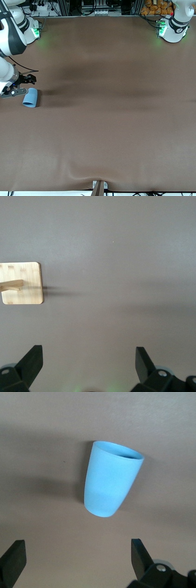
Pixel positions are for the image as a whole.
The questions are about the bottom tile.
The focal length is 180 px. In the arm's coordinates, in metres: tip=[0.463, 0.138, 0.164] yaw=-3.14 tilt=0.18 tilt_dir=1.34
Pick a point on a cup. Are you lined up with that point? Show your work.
Cup: at (111, 479)
Spot straight below the gripper: (85, 496)
Error right in the picture ≈ 0.037 m
Error up in the picture ≈ 0.032 m
Picture right, in the arm's axes = (cos(yaw), sin(yaw)) = (cos(-3.14), sin(-3.14)) = (-1.000, -0.002)
Picture up, in the arm's axes = (-sin(yaw), cos(yaw)) = (0.002, -1.000)
Move = error right × picture right + error up × picture up = 0.037 × (-1.000, -0.002) + 0.032 × (0.002, -1.000) = (-0.037, -0.032) m
New position = tip + move = (0.463, 0.138) + (-0.037, -0.032) = (0.426, 0.106) m
Length of the move = √((-0.037)² + (-0.032)²) = 0.049 m
Lined up (within 0.02 m)? 0.049 ≥ 0.02, so no
